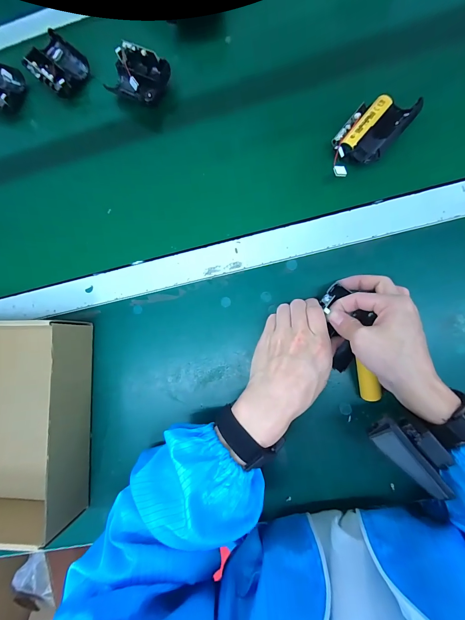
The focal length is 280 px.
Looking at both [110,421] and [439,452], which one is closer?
[439,452]

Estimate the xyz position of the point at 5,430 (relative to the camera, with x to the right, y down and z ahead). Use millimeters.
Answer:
(-386, 204, 478)

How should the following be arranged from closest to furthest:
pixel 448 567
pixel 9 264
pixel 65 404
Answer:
pixel 448 567
pixel 65 404
pixel 9 264

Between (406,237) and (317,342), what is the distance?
179 millimetres

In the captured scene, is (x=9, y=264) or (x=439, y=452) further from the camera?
(x=9, y=264)

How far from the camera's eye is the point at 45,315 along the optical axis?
389 mm

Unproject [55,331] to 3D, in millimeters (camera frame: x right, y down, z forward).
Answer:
(-196, 24, 310)

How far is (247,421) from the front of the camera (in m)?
0.257

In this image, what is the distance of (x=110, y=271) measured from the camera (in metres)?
0.386

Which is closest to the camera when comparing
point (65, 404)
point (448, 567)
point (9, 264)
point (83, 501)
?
point (448, 567)

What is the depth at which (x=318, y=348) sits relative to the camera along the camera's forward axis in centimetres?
27.8

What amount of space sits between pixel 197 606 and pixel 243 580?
0.167 ft

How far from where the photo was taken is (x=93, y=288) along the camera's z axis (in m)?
0.387

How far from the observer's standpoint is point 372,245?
0.339m

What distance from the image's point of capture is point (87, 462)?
1.177 ft

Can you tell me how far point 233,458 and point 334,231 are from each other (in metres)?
0.280

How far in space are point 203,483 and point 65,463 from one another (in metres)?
0.189

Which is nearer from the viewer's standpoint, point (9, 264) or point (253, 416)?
point (253, 416)

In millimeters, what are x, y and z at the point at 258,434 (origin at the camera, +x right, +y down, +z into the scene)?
(23, 113, 254)

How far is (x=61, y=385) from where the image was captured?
1.031 feet

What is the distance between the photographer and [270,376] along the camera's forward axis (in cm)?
27.0

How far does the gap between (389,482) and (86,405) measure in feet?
1.214

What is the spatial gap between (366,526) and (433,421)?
0.391 feet
